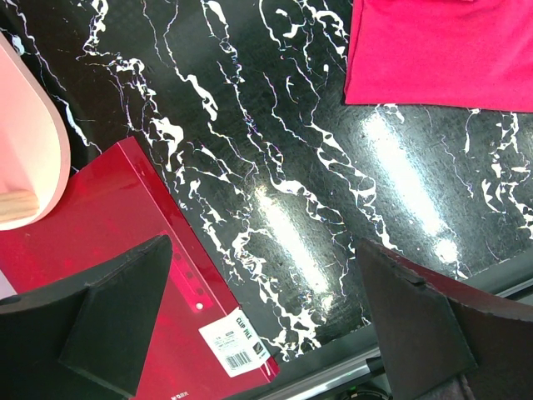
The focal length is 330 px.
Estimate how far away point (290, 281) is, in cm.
35.8
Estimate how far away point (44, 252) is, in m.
0.389
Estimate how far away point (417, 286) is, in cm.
9.2
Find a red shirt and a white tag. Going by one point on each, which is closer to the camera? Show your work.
Red shirt: at (461, 53), depth: about 27.9 cm
White tag: at (231, 337), depth: about 36.5 cm
Compare the depths: 27.9 < 36.5
Closer to the camera: red shirt
